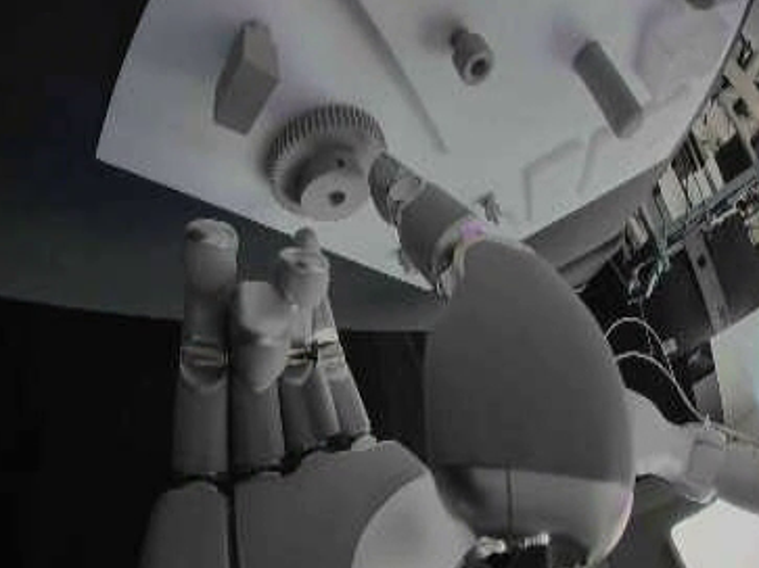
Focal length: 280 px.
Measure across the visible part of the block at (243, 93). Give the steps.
Actual span ~ 2.9 cm
Edges: (230, 130), (267, 28)
Span in pixels = sqrt((267 - 230)**2 + (130 - 28)**2) = 109 px
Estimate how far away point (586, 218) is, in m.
0.37
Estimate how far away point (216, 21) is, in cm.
6.7
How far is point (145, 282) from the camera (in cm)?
17.4
